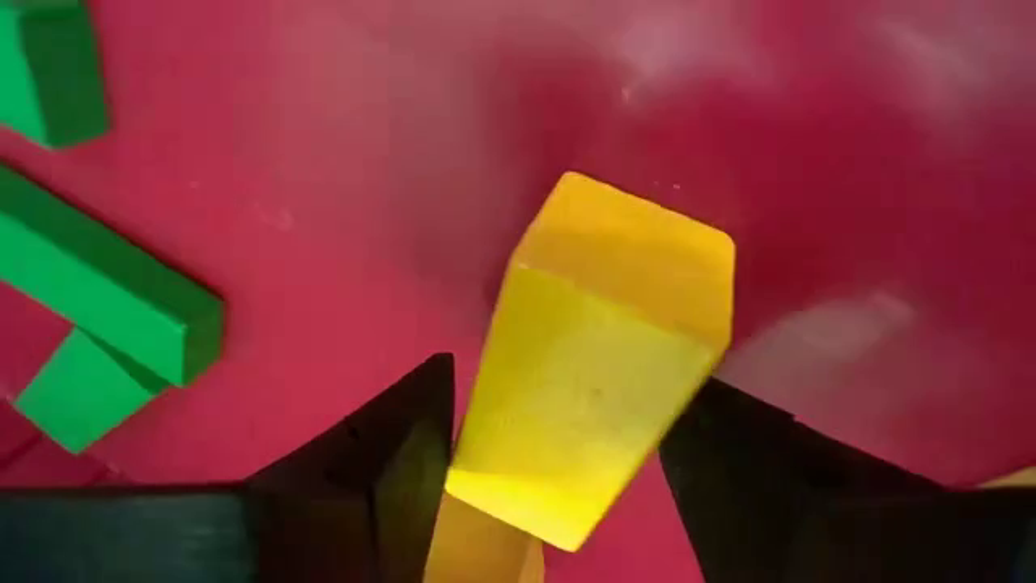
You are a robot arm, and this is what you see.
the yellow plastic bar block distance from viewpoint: 7.6 cm
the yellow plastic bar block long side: 6.4 cm
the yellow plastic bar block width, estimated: 3.0 cm
